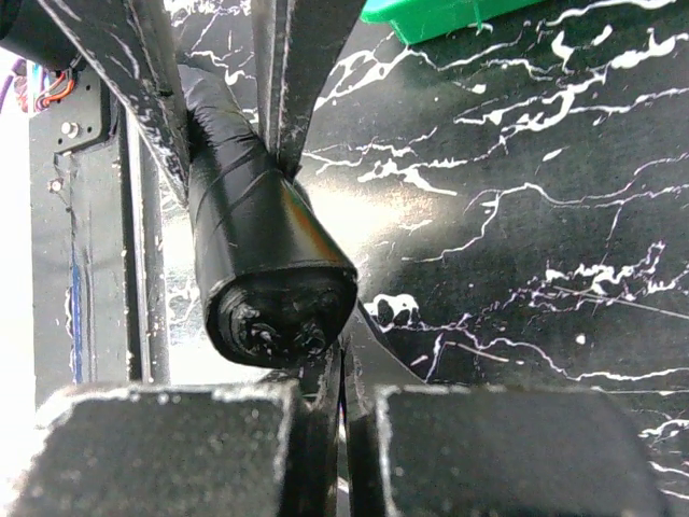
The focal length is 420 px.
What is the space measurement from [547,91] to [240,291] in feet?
0.78

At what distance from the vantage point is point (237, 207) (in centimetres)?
8.0

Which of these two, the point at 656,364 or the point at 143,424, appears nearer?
the point at 143,424

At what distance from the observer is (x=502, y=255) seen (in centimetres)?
24.2

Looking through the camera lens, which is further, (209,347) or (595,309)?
(209,347)

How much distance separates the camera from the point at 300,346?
0.266 feet

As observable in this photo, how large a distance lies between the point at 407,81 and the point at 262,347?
0.794ft

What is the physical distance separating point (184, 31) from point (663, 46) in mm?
340

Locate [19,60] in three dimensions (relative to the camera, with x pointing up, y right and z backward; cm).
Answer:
(20.9, -34.1, -43.3)

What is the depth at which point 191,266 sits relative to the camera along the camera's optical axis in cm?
33.0

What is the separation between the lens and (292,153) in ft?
0.33

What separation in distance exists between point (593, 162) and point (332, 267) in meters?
0.21

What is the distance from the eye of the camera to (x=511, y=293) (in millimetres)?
239

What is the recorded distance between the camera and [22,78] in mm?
432

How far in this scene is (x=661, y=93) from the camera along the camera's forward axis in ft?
0.71

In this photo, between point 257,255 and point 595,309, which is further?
point 595,309

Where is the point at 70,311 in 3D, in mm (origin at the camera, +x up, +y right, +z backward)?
(-43, -248, -372)
